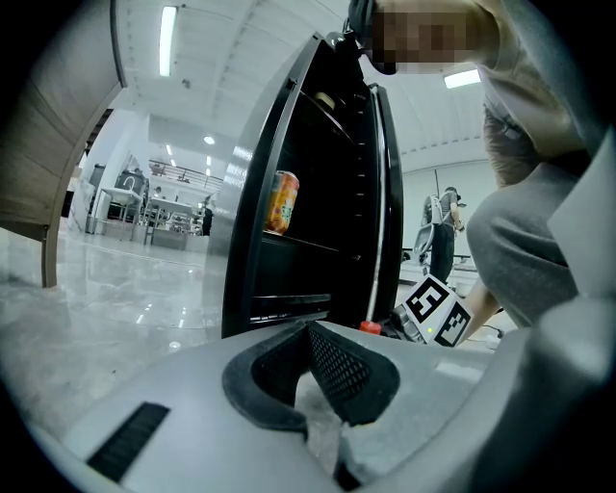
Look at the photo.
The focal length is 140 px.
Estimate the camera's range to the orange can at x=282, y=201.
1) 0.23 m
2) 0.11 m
1
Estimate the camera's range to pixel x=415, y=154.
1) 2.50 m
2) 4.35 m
1
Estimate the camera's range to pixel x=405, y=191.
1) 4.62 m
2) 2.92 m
2
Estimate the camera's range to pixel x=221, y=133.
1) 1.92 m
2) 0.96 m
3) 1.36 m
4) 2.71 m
4
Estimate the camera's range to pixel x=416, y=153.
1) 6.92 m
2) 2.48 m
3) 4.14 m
2
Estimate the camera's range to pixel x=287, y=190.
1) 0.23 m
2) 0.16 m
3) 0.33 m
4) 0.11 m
1
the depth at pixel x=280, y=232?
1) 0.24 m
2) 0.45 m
1
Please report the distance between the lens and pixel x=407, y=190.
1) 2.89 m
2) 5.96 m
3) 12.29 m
1
